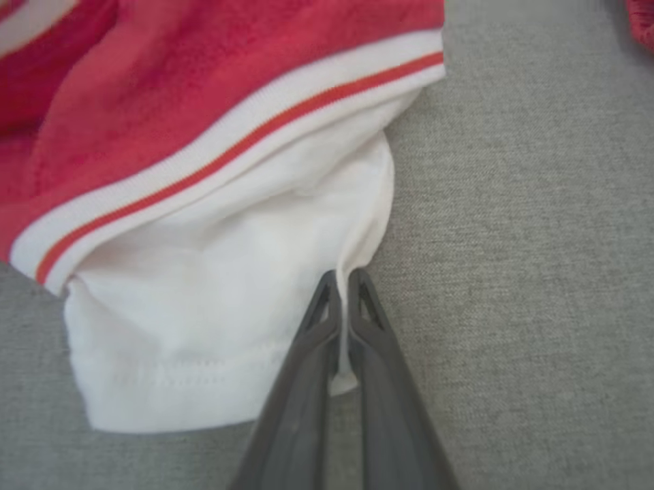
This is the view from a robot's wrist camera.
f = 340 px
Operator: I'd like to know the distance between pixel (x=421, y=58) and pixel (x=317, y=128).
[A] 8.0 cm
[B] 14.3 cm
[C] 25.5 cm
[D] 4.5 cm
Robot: D
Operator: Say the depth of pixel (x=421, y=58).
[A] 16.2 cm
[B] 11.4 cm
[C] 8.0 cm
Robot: B
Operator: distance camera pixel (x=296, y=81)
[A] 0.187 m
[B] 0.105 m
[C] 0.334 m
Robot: B
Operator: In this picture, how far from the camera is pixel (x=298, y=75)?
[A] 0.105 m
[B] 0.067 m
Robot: A
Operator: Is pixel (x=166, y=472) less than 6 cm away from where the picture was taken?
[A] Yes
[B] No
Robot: B
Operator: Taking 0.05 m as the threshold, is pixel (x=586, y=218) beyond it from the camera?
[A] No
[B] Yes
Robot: B
